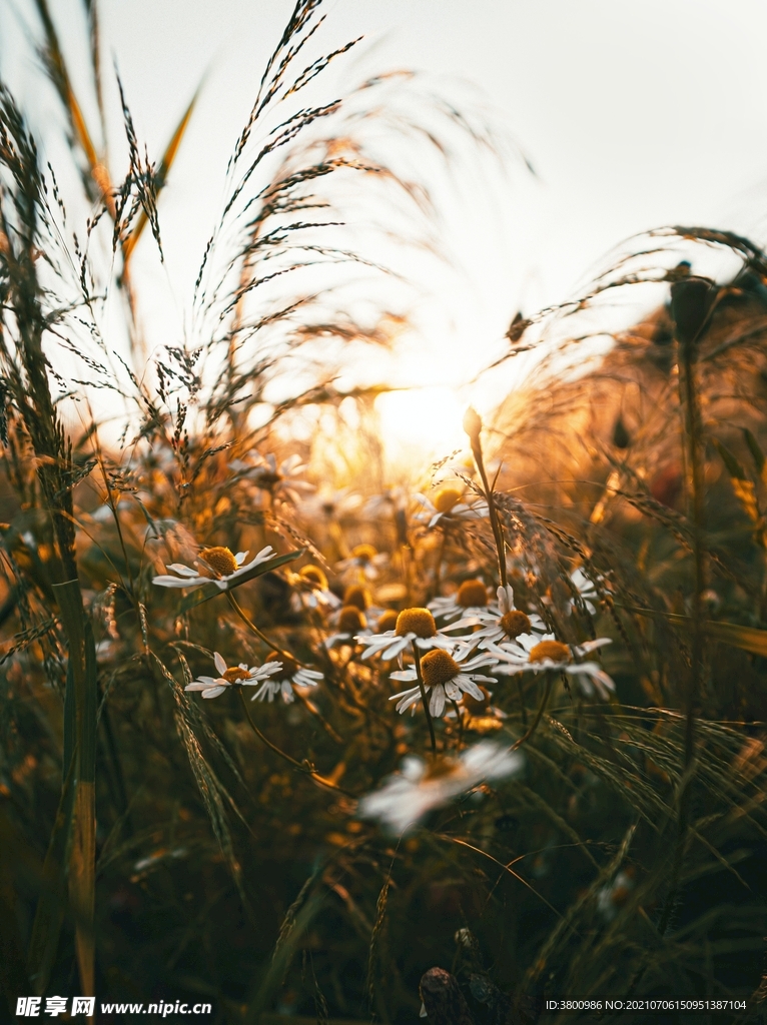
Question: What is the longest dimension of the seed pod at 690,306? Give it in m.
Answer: 0.015 m

